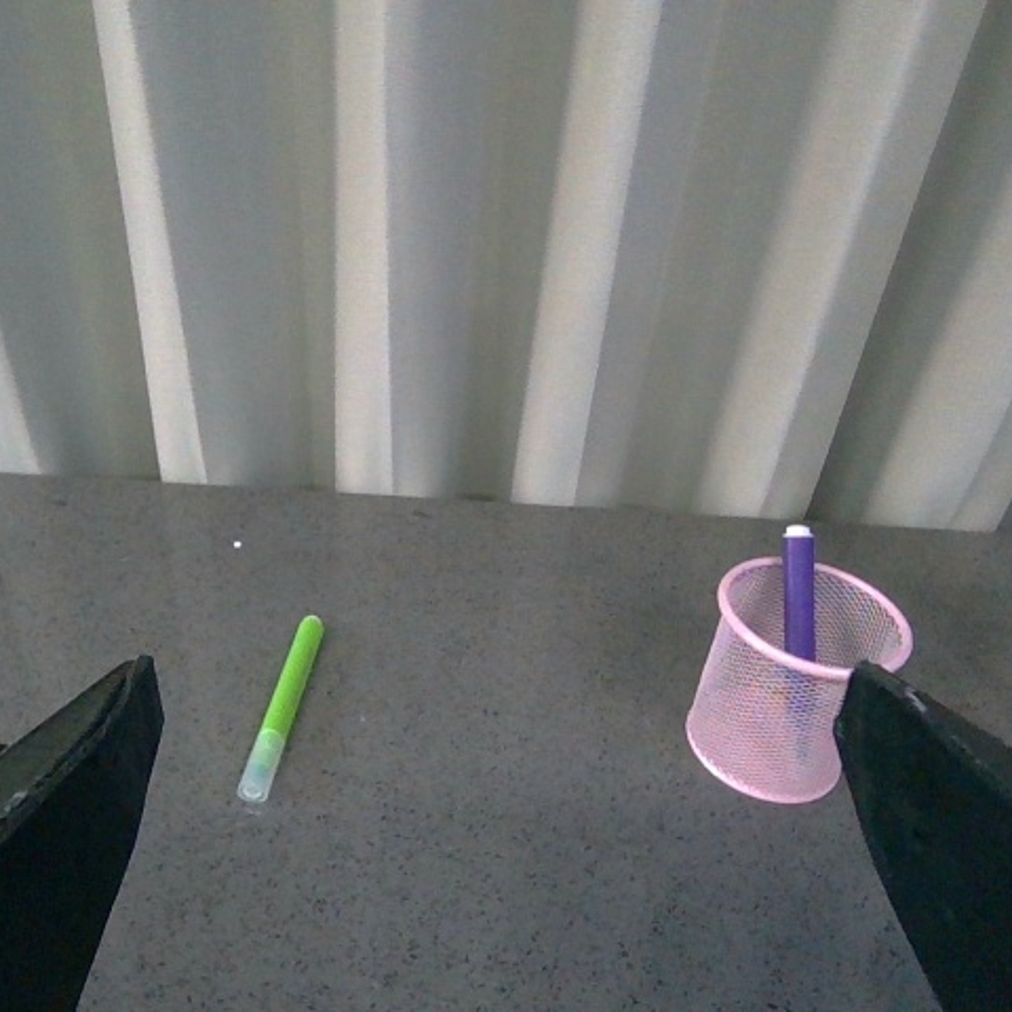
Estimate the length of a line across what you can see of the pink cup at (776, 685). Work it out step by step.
Actual size ≈ 12.8 cm
Endpoints: (720, 782), (843, 572)
Size in pixels = √((843 - 720)² + (782 - 572)²) = 243 px
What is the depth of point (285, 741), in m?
0.450
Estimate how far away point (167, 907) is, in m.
0.369
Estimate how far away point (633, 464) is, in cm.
70.0
